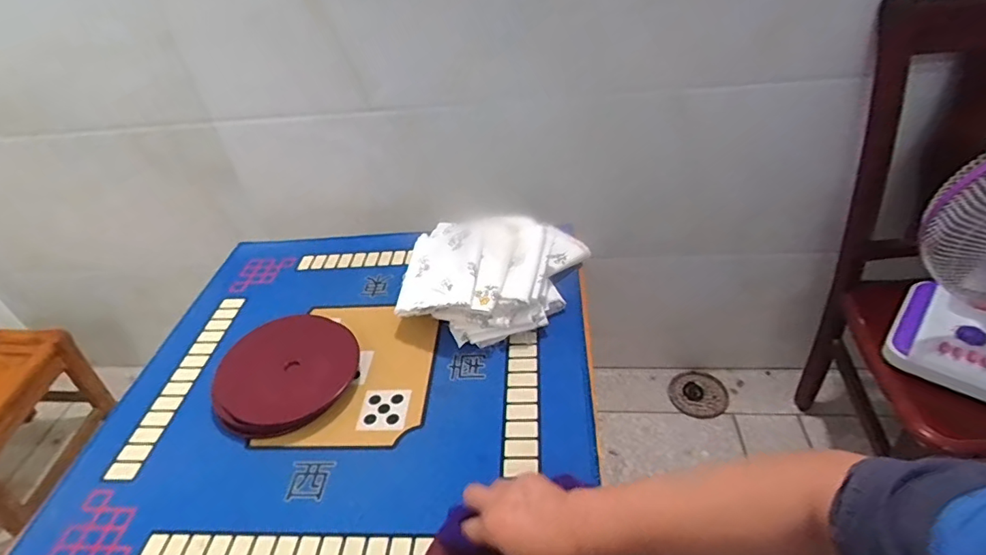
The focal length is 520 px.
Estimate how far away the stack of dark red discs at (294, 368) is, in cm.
73.1
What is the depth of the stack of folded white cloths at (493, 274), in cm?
80.3
